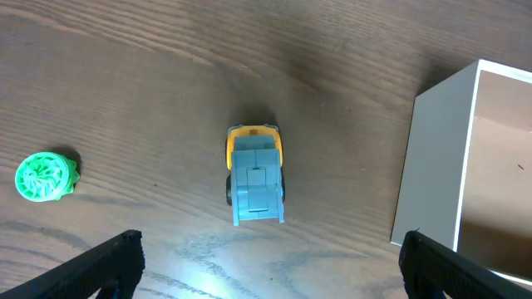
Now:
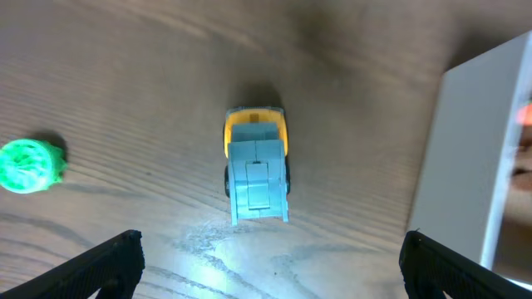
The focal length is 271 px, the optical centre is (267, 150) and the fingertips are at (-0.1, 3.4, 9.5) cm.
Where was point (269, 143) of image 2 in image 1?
[267, 151]
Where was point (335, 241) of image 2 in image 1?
[327, 247]
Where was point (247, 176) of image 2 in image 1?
[247, 181]
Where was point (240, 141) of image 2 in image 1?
[242, 150]
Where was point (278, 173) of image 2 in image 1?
[274, 178]
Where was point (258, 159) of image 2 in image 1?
[257, 166]
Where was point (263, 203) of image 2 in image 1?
[261, 206]
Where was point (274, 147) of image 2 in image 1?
[272, 155]
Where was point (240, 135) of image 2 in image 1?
[242, 146]
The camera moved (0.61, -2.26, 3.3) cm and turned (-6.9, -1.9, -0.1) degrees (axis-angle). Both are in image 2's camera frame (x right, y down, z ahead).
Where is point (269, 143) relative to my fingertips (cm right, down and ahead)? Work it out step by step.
Match in image 1: (267, 151)
Lens distortion: small
Corrected for the turn = (267, 151) rotated by (6.9, 1.9, 0.1) degrees = (276, 118)
Shift in y = 118 - 143 = -25 px
Pixels from centre = 118 - 150 = -32 px
Depth = (focal length · move down - pixels from centre · move ahead) / shift = (271 · (-2.26) - (-32) · 3.3) / (-25) = (-612.46 - (-105.6)) / (-25) = -506.86 / (-25) = 20.3 cm
Right of the camera = (x - centre x) · depth / focal length = (269 - 267) · 20.3 / 271 = 0.1 cm
Down from the camera = (y - centre y) · depth / focal length = (143 - 150) · 20.3 / 271 = -0.5 cm
From the fingertips = (right, down, depth) - fingertips = (0.1, -0.5, 20.3) - (-0.1, 3.4, 9.5) = (0.2, -3.9, 10.8) cm
Between the fingers? no
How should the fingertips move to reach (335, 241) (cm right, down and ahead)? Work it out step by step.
Match in image 1: (327, 247)
Lens distortion: small
Corrected for the turn = (327, 247) rotated by (6.9, 1.9, 0.1) degrees = (334, 212)
Shift in y = 212 - 241 = -29 px
Pixels from centre = 212 - 150 = 62 px
Depth = (focal length · move down - pixels from centre · move ahead) / shift = (271 · (-2.26) - 62 · 3.3) / (-29) = (-612.46 - 204.6) / (-29) = -817.06 / (-29) = 28.2 cm
Right of the camera = (x - centre x) · depth / focal length = (335 - 267) · 28.2 / 271 = 7.1 cm
Down from the camera = (y - centre y) · depth / focal length = (241 - 150) · 28.2 / 271 = 9.5 cm
From the fingertips = (right, down, depth) - fingertips = (7.1, 9.5, 28.2) - (-0.1, 3.4, 9.5) = (7.2, 6.1, 18.7) cm
Between the fingers? no
